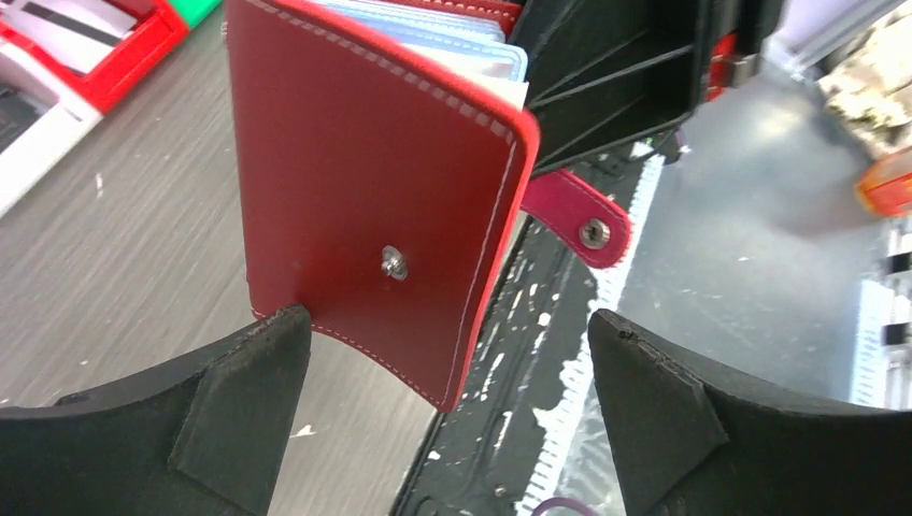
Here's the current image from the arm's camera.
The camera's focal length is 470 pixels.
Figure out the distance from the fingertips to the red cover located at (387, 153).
2.9 inches.
